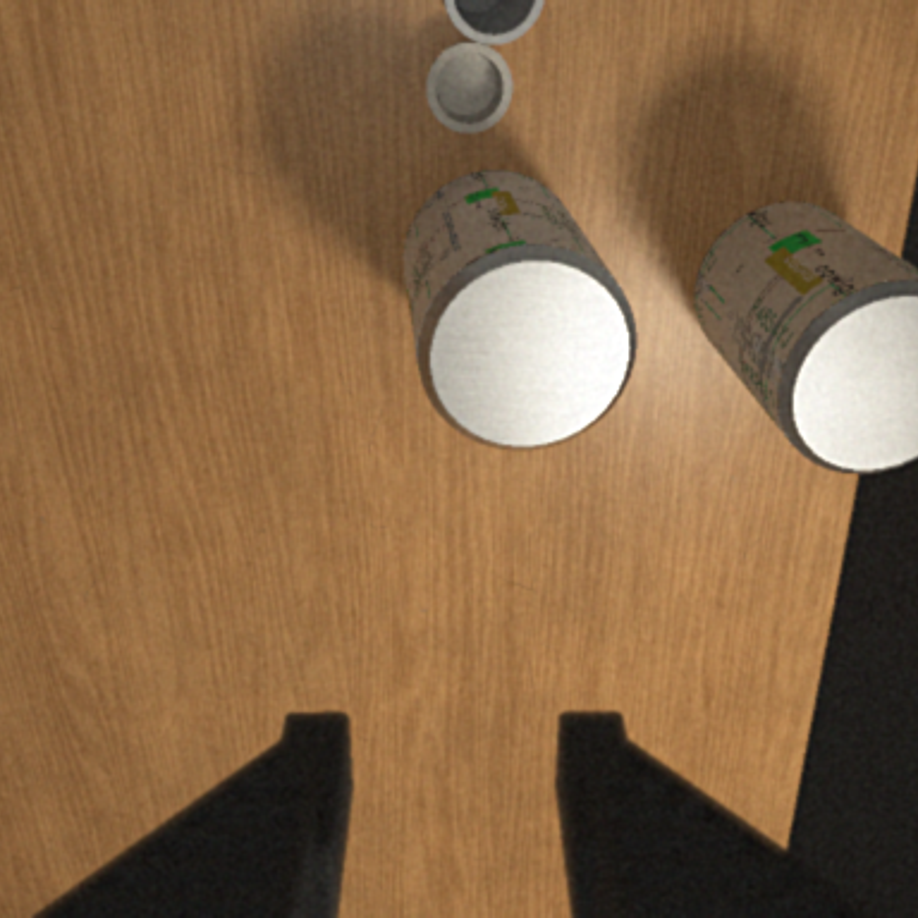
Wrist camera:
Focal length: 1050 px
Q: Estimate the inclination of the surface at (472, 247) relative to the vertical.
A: 0 deg.
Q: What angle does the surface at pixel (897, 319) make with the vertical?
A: 90 deg.
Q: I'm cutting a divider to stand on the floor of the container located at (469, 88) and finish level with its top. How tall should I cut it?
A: 1 centimeter.
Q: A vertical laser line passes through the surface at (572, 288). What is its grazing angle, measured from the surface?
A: 90 deg.
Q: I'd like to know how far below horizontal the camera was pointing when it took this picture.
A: 61 deg.
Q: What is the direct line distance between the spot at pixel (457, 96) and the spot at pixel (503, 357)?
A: 12 centimeters.
